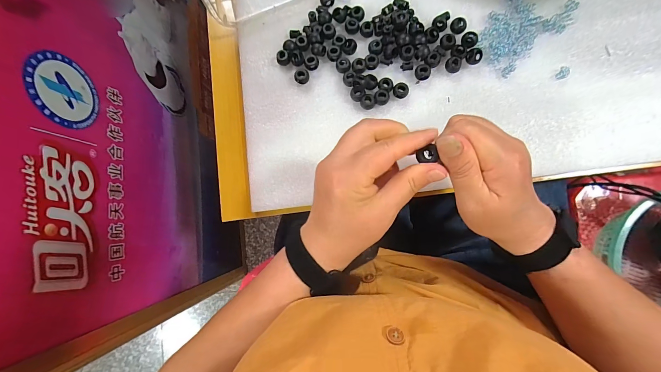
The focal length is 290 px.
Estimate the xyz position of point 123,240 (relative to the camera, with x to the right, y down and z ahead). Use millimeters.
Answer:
(-295, 77, 418)

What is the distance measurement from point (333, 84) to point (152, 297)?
429 millimetres

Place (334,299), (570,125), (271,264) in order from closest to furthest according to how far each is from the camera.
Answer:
(334,299) → (271,264) → (570,125)

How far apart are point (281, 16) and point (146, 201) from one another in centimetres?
34.7

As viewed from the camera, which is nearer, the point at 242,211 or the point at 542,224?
the point at 542,224

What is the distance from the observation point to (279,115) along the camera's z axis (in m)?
0.359

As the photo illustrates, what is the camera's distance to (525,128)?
0.332 m

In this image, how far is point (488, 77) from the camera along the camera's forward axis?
340mm

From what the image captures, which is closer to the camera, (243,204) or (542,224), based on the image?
(542,224)

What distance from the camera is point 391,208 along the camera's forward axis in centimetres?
23.4

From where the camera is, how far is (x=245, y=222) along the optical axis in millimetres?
838

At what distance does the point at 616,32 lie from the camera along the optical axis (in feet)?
1.083

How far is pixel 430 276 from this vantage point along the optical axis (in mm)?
320

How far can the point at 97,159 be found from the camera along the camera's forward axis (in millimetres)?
391

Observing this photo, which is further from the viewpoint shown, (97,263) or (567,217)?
(97,263)

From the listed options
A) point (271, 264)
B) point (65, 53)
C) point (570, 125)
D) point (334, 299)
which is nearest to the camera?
point (334, 299)

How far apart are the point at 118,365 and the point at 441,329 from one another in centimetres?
99.6

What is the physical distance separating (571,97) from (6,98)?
78.4cm

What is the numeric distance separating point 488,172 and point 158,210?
0.493m

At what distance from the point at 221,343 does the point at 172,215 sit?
0.330 m

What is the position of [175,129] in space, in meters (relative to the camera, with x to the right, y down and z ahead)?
(-0.301, -0.111, 0.571)

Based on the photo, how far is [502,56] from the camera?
337mm

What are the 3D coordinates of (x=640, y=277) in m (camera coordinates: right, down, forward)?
(0.511, 0.151, 0.484)
